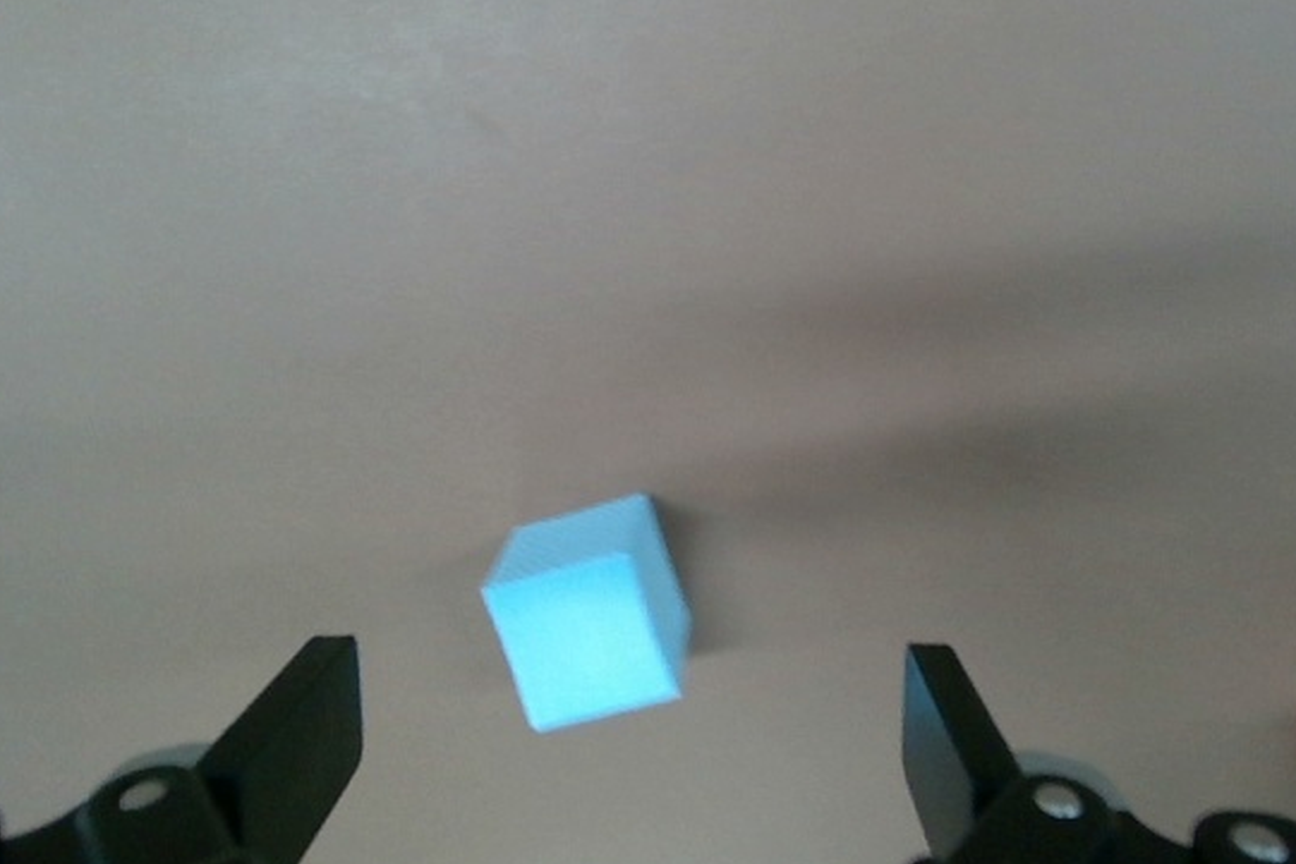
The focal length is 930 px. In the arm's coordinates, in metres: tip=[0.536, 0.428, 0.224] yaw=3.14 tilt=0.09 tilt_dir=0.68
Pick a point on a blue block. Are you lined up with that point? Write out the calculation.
Blue block: pixel (588, 613)
Going straight down, the gripper lands at: (705, 376)
Error right in the image ≈ -0.041 m
Error up in the image ≈ -0.076 m
Image right, in the arm's axes = (cos(yaw), sin(yaw)) = (cos(3.14), sin(3.14)) = (-1.000, 0.002)
Image up, in the arm's axes = (-sin(yaw), cos(yaw)) = (-0.002, -1.000)
Move = error right × image right + error up × image up = -0.041 × (-1.000, 0.002) + (-0.076) × (-0.002, -1.000) = (0.041, 0.076) m
New position = tip + move = (0.536, 0.428) + (0.041, 0.076) = (0.577, 0.504) m
Distance to move = √(0.041² + 0.076²) = 0.086 m
Lined up (within 0.02 m)? 0.086 ≥ 0.02, so no
